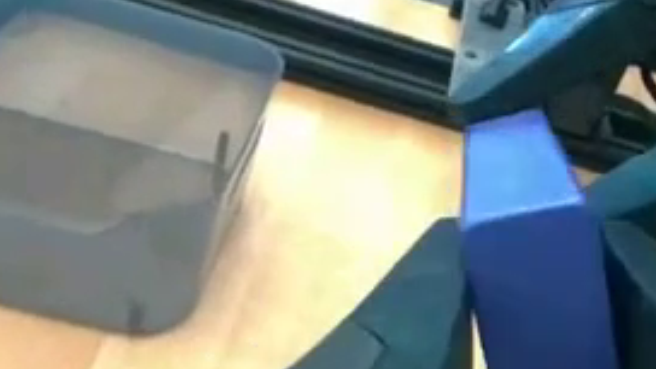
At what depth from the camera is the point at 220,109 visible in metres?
0.443

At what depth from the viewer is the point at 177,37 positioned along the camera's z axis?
0.411 meters

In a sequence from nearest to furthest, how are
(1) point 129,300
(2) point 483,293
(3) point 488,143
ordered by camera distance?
(2) point 483,293 < (3) point 488,143 < (1) point 129,300

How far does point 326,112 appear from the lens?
0.506 m

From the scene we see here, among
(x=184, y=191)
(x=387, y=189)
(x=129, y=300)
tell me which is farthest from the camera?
(x=387, y=189)

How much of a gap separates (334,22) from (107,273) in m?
0.288

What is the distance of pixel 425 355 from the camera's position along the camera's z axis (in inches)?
2.73

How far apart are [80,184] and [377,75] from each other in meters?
0.199

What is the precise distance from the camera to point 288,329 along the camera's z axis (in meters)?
0.370

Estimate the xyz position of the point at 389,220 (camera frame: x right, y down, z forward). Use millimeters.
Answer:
(36, 20, 439)

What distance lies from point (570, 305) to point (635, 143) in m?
0.472

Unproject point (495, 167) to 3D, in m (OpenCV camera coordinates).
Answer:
(0.023, -0.002, 0.104)

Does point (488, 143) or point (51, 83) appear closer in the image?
point (488, 143)

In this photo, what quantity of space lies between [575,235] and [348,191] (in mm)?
368

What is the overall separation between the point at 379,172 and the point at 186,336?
0.162m

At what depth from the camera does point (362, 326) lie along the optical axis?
7.6cm

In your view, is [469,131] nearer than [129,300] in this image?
Yes

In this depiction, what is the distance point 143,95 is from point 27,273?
141mm

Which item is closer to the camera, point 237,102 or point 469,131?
point 469,131

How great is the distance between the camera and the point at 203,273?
1.171ft

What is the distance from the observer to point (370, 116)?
0.514m

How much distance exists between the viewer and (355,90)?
51.9cm

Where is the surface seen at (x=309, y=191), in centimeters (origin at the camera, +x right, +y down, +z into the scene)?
(-0.8, 0.3, 44.6)
